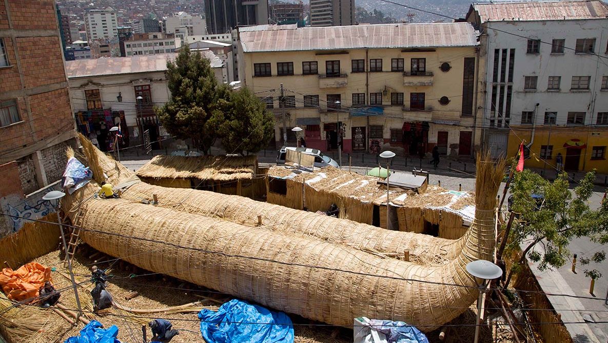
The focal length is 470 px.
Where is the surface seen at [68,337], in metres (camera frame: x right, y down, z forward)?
(-7.03, 4.96, 14.11)

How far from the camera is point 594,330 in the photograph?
49.3 ft

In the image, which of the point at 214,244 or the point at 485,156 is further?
the point at 214,244

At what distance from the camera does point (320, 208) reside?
71.2 ft

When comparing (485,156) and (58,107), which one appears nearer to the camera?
(485,156)

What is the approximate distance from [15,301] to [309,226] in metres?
9.62

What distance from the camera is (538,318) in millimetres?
13391

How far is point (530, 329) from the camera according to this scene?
13.2m

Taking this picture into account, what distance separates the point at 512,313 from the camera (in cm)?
1331

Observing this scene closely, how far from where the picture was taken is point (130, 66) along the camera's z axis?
38.7m

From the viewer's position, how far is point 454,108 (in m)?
36.2

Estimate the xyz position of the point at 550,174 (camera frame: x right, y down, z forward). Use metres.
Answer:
(17.48, 0.18, 33.50)

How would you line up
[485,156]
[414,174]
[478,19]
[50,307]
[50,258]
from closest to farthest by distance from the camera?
[485,156] → [50,307] → [50,258] → [414,174] → [478,19]

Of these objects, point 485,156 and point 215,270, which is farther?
point 215,270

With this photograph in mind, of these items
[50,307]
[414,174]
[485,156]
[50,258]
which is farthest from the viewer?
[414,174]

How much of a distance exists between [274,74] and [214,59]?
8.94 meters

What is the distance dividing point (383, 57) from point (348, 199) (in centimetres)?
1930

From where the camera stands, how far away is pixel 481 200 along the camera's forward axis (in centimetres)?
1170

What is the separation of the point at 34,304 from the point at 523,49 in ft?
109

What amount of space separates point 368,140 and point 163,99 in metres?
17.0

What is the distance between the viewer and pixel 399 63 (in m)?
36.4

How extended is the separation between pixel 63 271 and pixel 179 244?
5.55 m

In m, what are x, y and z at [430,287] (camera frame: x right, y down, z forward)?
(3.35, 3.07, 12.51)
